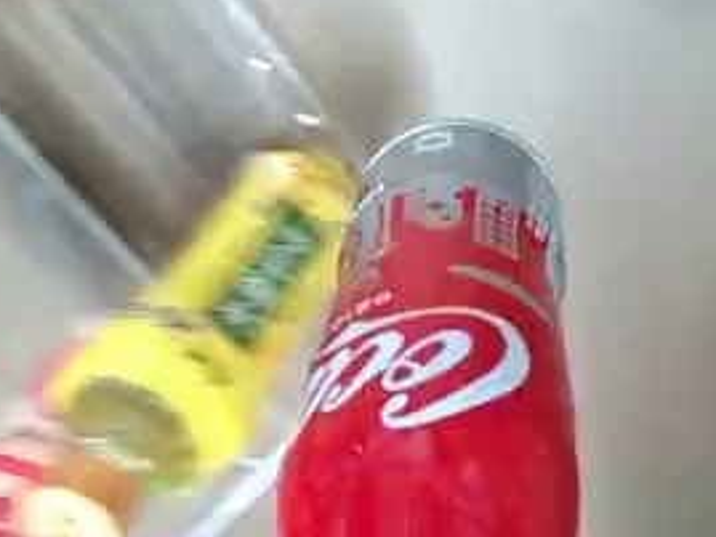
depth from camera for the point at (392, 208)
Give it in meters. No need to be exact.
0.21 m
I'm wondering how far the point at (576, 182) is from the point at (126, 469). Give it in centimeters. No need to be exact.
23 cm
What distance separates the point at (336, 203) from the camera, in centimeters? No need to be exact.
45 cm
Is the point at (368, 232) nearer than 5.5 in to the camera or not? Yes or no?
no
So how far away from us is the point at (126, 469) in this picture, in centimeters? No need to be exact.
32 cm
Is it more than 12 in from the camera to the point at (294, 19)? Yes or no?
yes
